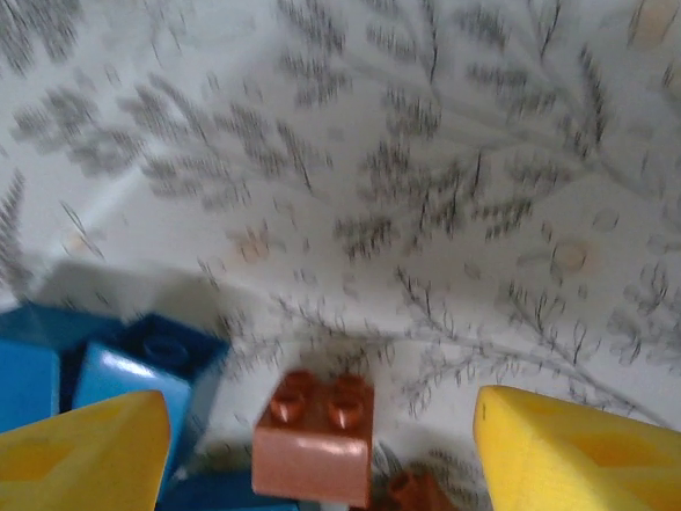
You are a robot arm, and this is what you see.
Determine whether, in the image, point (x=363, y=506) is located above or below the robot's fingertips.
below
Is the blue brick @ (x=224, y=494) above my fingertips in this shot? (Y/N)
N
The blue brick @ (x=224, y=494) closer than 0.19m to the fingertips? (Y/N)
Y
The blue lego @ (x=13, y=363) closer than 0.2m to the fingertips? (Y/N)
Y
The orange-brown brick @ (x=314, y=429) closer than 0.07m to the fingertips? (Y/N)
Y
